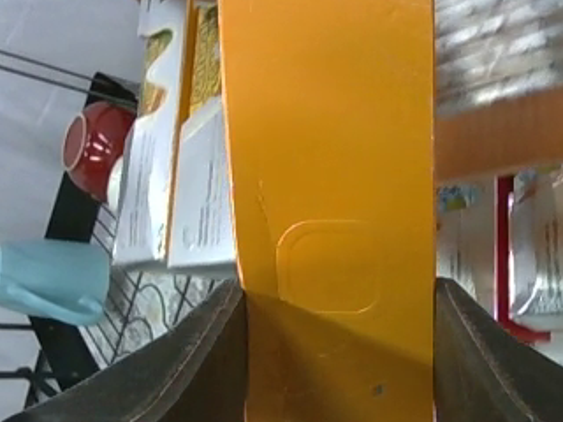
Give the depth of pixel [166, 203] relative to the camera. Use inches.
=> Roughly 10 in.
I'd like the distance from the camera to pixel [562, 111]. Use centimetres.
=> Roughly 18 cm.
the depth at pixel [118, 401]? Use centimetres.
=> 8 cm or so.
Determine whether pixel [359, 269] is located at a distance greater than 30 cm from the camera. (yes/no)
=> no
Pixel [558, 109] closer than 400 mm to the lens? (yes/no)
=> yes
